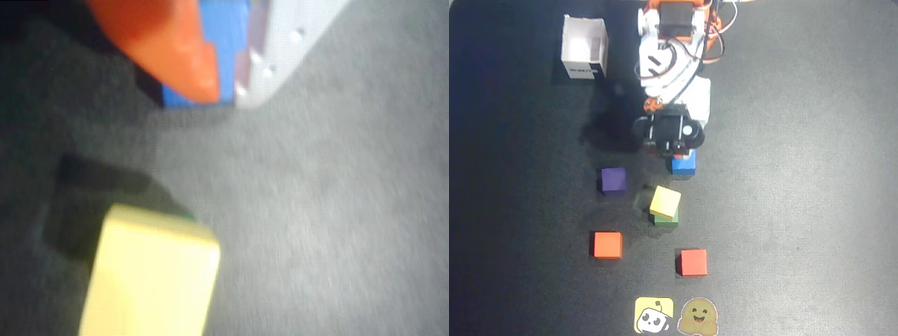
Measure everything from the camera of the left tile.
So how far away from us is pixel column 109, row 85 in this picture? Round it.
12 cm

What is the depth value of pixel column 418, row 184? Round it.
12 cm

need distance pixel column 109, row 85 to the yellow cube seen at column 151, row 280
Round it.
6 cm

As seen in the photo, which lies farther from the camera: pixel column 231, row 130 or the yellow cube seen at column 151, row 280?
pixel column 231, row 130

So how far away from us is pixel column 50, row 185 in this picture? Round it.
12 cm

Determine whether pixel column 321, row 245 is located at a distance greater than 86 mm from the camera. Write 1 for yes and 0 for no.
1

